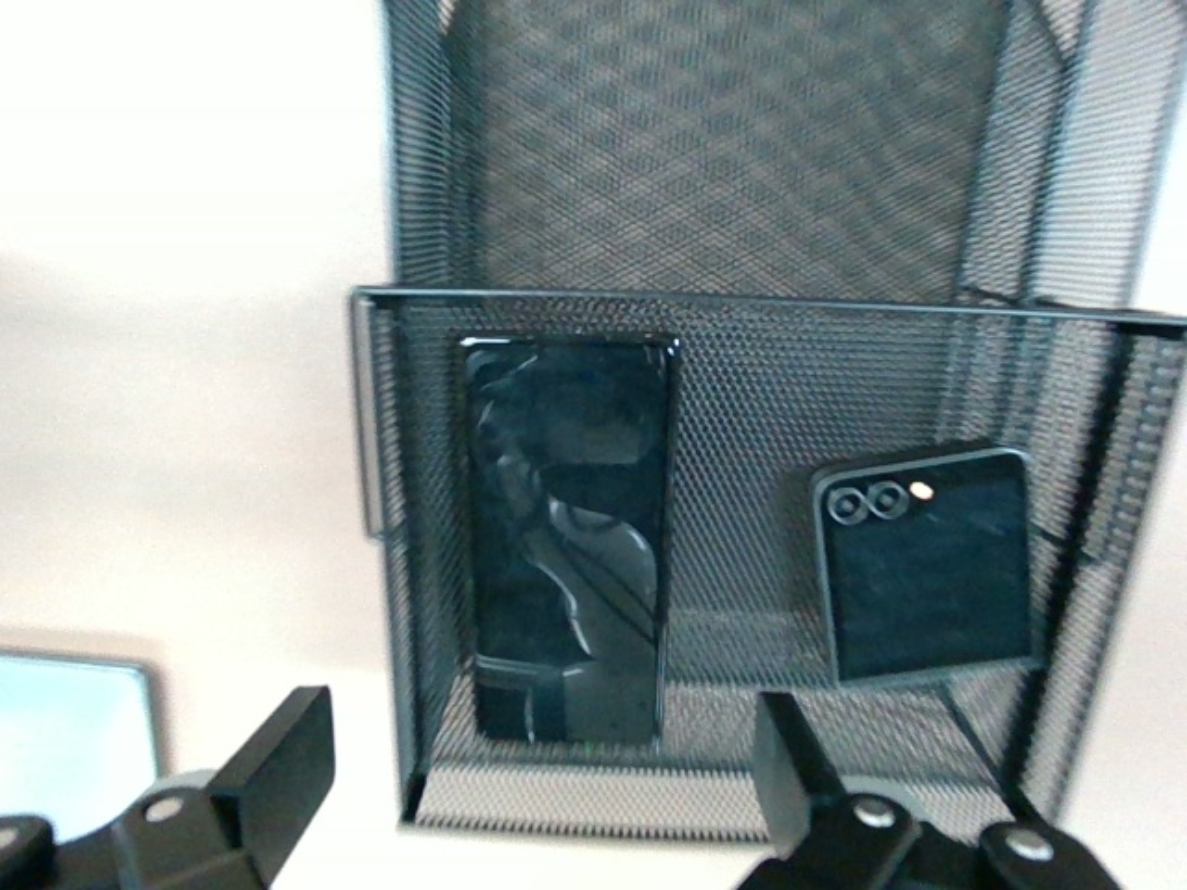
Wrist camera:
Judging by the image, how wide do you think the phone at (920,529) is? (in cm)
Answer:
About 7.3 cm, judging by the image.
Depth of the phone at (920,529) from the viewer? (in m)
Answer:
Looks like 0.250 m.
